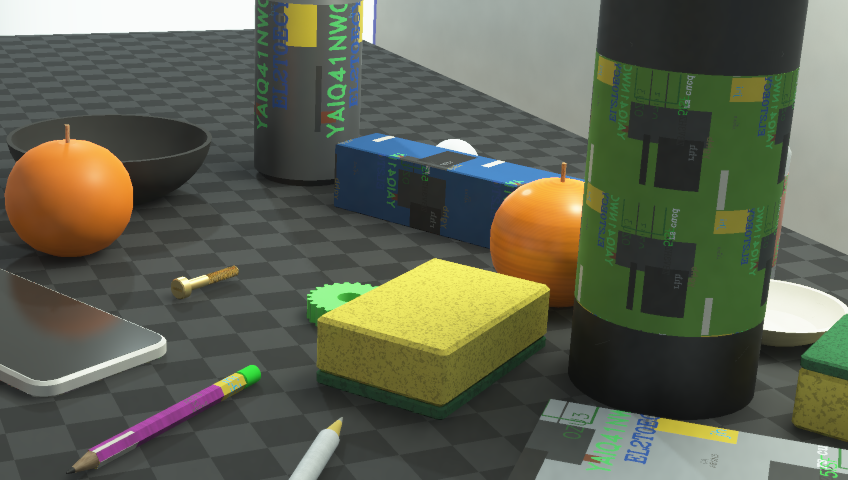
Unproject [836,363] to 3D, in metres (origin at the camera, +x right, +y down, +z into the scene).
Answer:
(0.177, 0.053, 0.555)

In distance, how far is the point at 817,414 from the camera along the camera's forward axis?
0.564m

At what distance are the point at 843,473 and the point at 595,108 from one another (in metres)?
0.184

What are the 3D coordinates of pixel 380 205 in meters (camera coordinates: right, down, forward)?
(-0.028, -0.022, 0.833)

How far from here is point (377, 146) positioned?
0.840m

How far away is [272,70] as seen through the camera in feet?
2.876

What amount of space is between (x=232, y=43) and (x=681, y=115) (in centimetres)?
96.3

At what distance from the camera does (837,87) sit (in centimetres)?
88.8

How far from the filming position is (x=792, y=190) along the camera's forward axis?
94.0 cm

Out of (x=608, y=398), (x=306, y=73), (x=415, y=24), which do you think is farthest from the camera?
(x=415, y=24)

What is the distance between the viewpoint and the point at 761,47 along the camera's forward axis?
52.6 centimetres

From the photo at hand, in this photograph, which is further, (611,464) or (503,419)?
(503,419)

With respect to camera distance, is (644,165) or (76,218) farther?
(76,218)

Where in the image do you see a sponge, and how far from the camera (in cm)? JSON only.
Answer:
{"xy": [432, 337], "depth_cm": 56.6}

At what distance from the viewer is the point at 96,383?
0.582m

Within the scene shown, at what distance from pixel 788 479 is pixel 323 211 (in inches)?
16.40

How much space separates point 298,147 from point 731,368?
403 mm

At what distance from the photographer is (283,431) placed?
0.546m
